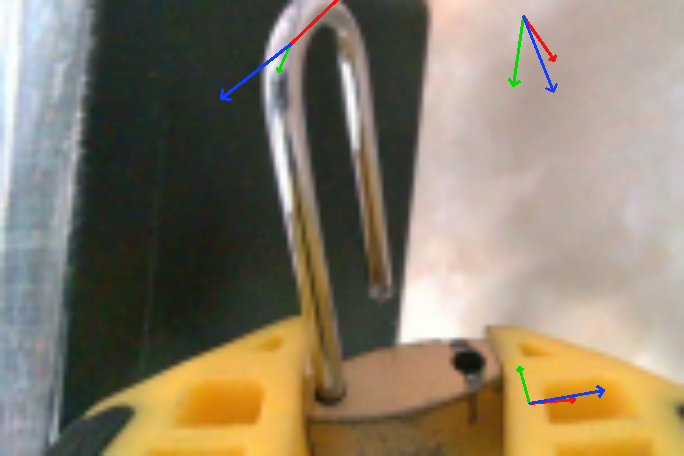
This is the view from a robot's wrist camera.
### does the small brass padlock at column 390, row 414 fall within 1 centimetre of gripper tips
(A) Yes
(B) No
(B) No

